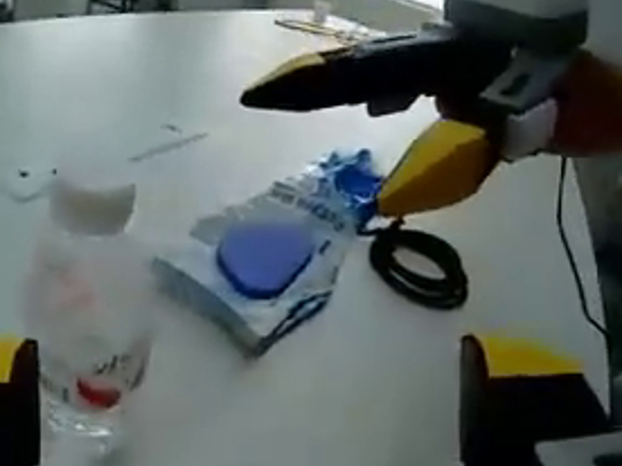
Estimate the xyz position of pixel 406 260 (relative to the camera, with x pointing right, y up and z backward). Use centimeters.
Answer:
(10.1, -3.0, -49.3)

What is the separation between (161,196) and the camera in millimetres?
461

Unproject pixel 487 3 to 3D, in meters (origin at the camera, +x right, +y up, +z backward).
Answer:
(0.095, 0.112, -0.210)

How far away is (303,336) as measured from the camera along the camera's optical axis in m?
0.365

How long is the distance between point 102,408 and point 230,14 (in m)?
1.485

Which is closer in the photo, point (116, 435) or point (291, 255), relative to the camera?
point (116, 435)

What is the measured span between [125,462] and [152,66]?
729mm

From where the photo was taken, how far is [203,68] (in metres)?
0.857

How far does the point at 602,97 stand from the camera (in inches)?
8.92

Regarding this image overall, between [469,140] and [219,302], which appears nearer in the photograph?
[469,140]

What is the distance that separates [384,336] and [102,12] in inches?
127.78

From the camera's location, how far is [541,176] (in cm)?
85.8

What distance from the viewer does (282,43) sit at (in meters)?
1.227

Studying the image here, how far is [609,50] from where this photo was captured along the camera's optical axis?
75.43 inches

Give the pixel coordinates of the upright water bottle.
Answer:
(91, 302)

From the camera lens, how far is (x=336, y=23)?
1828 millimetres

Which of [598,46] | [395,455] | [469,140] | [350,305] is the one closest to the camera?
[469,140]

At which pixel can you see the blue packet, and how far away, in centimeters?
[260, 260], 41.0 centimeters

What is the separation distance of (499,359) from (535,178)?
82.9cm
